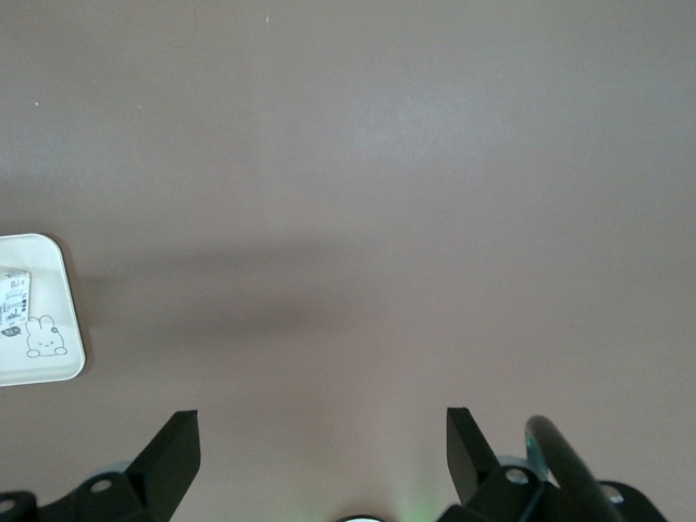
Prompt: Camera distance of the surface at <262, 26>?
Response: 0.537 meters.

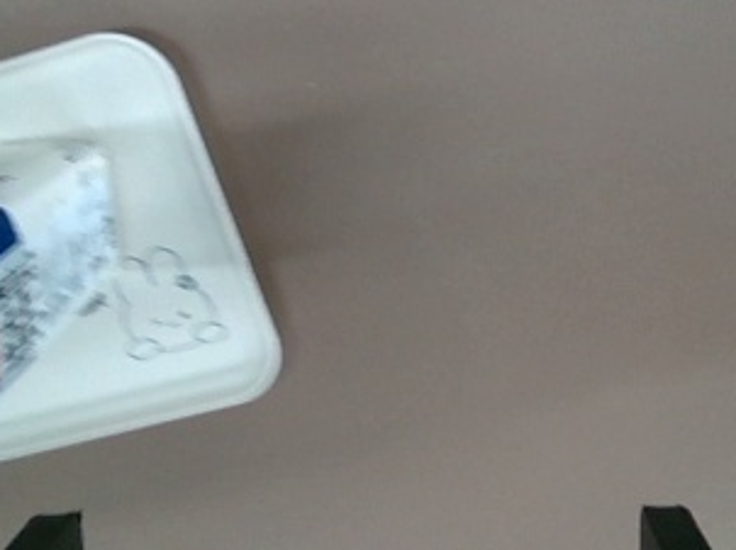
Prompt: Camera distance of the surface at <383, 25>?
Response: 0.461 meters.

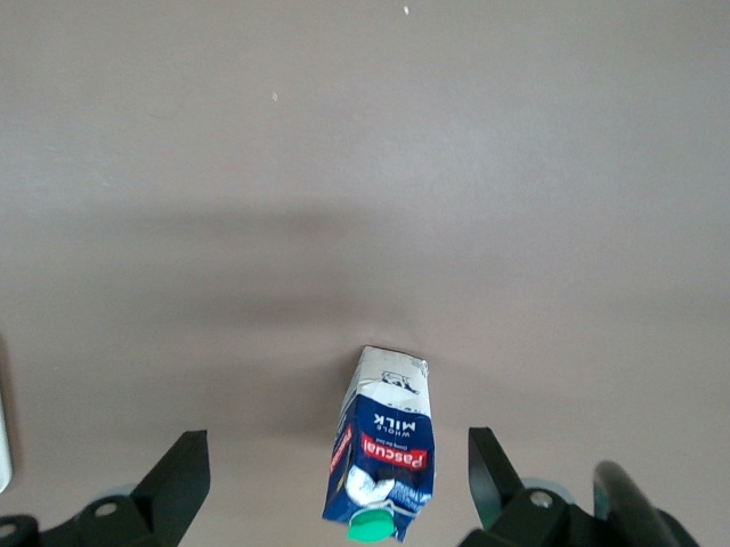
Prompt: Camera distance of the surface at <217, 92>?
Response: 0.450 meters.

